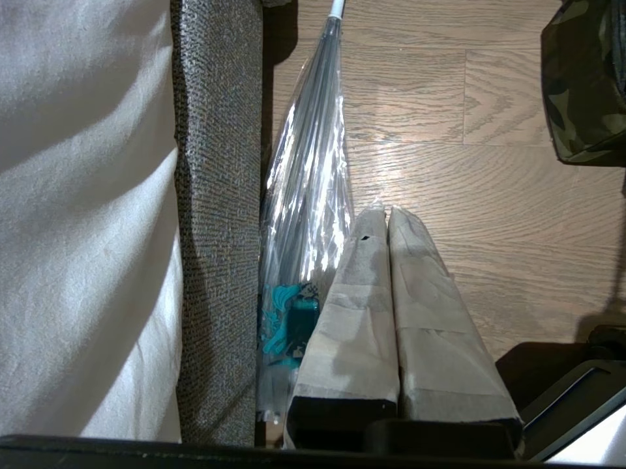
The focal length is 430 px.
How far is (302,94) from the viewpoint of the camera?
1.918 ft

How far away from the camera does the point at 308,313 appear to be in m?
0.503

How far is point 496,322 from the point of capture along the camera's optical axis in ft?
1.887

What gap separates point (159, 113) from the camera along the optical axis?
0.820 ft

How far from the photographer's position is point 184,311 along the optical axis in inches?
11.21

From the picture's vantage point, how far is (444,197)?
0.582 m

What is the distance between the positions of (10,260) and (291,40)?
0.534 m

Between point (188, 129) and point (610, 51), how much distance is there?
1.416ft

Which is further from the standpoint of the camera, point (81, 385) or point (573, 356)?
point (573, 356)

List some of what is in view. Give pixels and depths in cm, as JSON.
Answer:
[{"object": "plastic bag", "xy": [309, 182], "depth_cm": 56.0}, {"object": "open bag", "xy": [585, 98], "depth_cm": 47.0}]

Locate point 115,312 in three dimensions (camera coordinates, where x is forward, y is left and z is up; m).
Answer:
(0.204, 0.092, -0.036)

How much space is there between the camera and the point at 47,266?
0.167 m

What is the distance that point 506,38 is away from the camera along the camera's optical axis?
570 mm

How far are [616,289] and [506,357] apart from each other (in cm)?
17.8

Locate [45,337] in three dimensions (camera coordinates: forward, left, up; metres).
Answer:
(0.165, 0.099, -0.038)

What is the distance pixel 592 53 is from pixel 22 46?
0.520 meters

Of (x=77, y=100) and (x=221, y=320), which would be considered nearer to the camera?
(x=77, y=100)

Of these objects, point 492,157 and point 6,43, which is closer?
point 6,43
